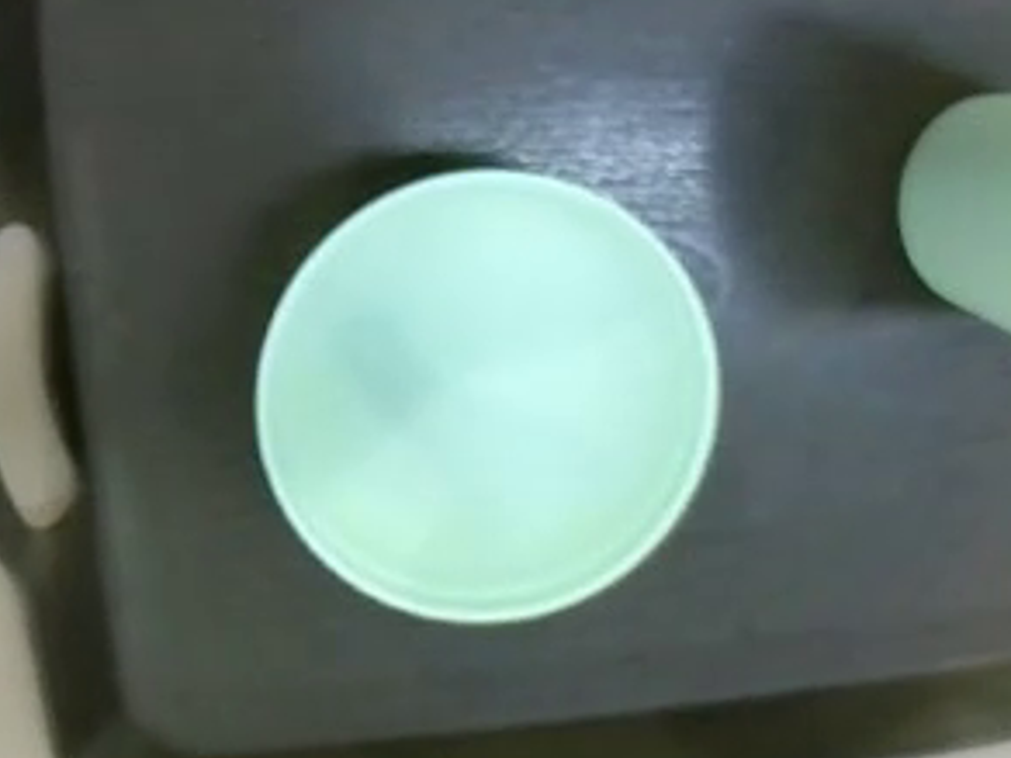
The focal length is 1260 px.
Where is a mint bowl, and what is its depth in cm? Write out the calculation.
Pixel: (489, 399)
Endpoints: (254, 398), (718, 398)
Size in the image = 718 − 254 = 464 px
Actual size ≈ 12.6 cm
Distance = focal length × actual size ÷ size in the image = 1260 × 12.6 ÷ 464 = 34.2 cm
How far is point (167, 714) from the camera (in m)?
0.384
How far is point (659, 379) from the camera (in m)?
0.343
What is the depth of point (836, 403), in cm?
40.6
